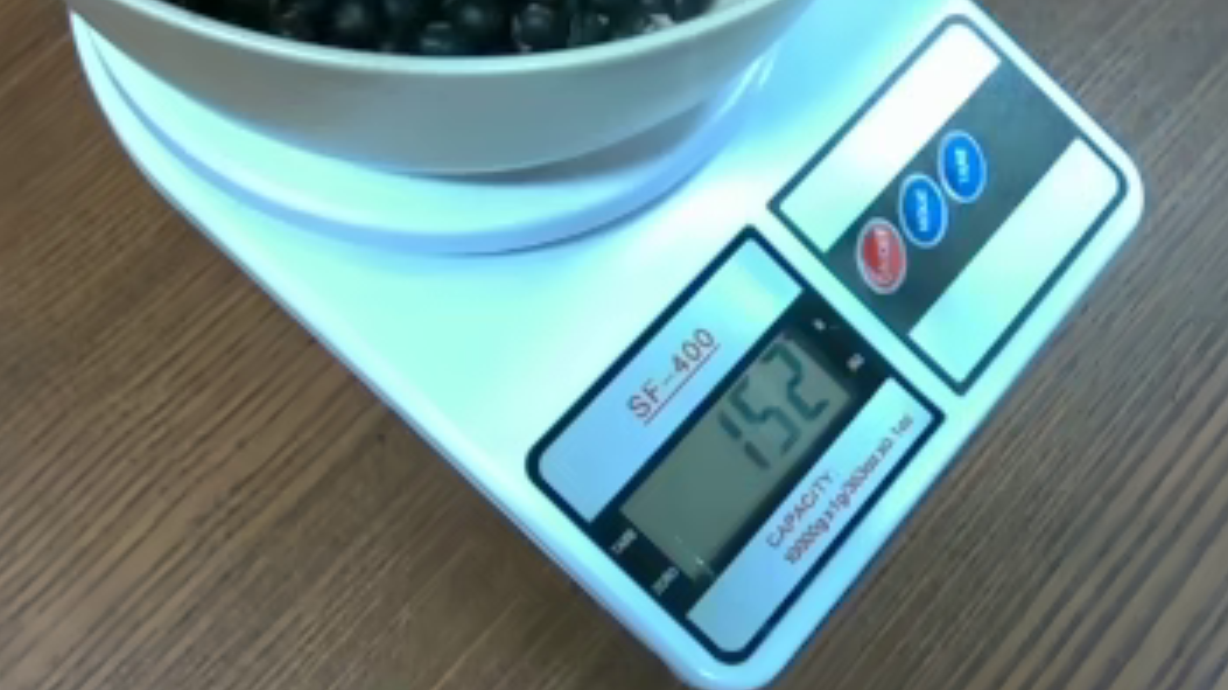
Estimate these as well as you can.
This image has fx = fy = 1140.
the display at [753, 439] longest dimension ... 2.0 inches.
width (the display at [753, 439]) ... 0.8 inches.
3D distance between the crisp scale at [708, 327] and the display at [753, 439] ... 0.9 inches.
